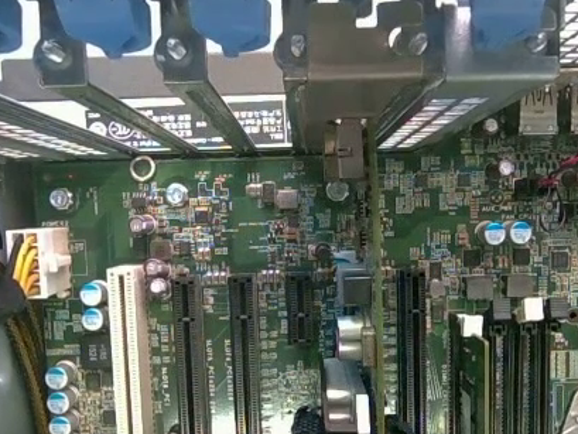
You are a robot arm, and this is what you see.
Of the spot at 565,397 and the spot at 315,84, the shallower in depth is the spot at 315,84.
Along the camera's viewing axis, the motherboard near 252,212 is 20.6 centimeters out.
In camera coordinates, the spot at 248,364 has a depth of 20.5 centimeters.
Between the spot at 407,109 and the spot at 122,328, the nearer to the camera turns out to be the spot at 407,109.
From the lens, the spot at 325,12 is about 9.4 centimeters away.
